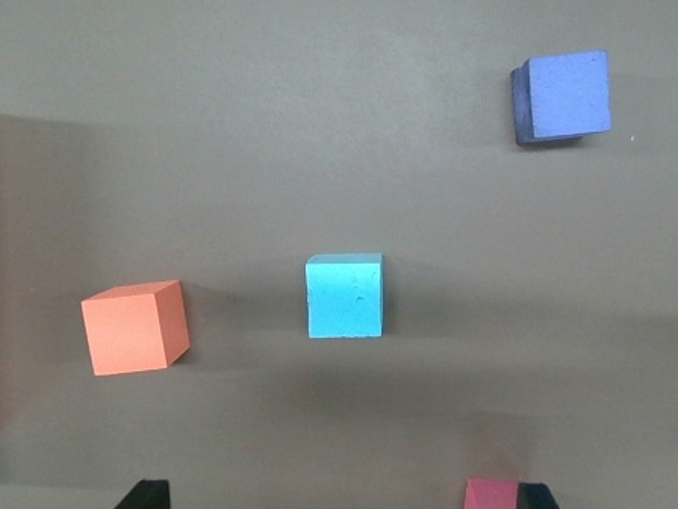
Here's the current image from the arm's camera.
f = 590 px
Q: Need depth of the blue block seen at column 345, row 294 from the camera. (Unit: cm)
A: 45.9
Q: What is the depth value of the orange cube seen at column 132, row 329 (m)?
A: 0.475
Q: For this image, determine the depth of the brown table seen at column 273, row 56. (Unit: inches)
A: 19.6
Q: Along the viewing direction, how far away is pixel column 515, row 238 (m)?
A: 0.503
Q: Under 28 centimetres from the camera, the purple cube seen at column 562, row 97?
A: Nope
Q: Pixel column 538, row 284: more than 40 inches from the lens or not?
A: Nope
